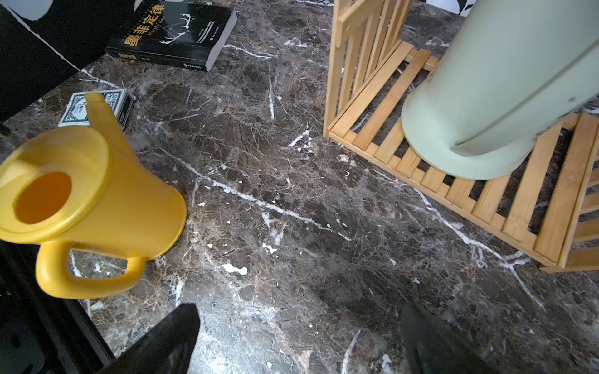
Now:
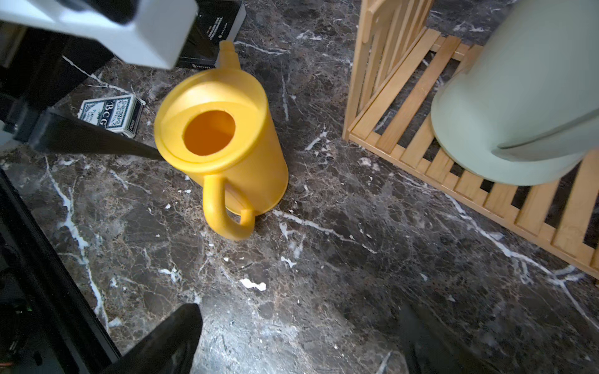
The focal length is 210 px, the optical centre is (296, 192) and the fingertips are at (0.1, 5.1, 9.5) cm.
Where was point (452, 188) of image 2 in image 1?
[418, 181]
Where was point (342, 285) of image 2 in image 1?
[319, 269]
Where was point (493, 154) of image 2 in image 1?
[451, 150]
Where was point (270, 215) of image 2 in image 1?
[254, 205]
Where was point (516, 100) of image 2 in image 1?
[464, 101]
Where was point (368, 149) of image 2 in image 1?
[346, 146]
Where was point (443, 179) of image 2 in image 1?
[411, 174]
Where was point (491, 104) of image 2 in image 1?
[449, 105]
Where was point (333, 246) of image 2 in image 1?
[312, 233]
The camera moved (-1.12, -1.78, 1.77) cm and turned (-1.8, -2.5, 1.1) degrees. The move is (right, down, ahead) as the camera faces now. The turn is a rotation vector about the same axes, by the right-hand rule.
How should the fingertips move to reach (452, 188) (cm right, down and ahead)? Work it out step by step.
In image 1: (418, 181)
Lens distortion: small
With the camera's turn undone = (418, 181) rotated by (1.8, 2.5, -1.1) degrees = (431, 171)
Disparity in x = 431 − 452 = -21 px
Pixels from centre = 431 − 296 = 135 px
Depth = (focal length × move right − pixels from centre × move ahead) ÷ disparity = (210 × (-1.12) − 135 × 1.77) ÷ (-21) = (-235.2 − 238.95) ÷ (-21) = -474.15 ÷ (-21) = 22.6 cm
Right of the camera = (x − centre x) × depth ÷ focal length = (452 − 296) × 22.6 ÷ 210 = 16.8 cm
Down from the camera = (y − centre y) × depth ÷ focal length = (188 − 192) × 22.6 ÷ 210 = -0.4 cm
Offset = (right, down, depth) − fingertips = (16.8, -0.4, 22.6) − (0.1, 5.1, 9.5) = (16.7, -5.5, 13.1) cm
Is that point where the fingertips would close? no
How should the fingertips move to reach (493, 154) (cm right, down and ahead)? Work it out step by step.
In image 1: (451, 150)
Lens distortion: small
With the camera's turn undone = (451, 150) rotated by (1.8, 2.5, -1.1) degrees = (466, 138)
Disparity in x = 466 − 493 = -27 px
Pixels from centre = 466 − 296 = 170 px
Depth = (focal length × move right − pixels from centre × move ahead) ÷ disparity = (210 × (-1.12) − 170 × 1.77) ÷ (-27) = (-235.2 − 300.9) ÷ (-27) = -536.1 ÷ (-27) = 19.9 cm
Right of the camera ≈ 18.7 cm
Down from the camera ≈ -3.4 cm
Offset = (right, down, depth) − fingertips = (18.7, -3.4, 19.9) − (0.1, 5.1, 9.5) = (18.6, -8.5, 10.4) cm
Is that point where the fingertips would close? no
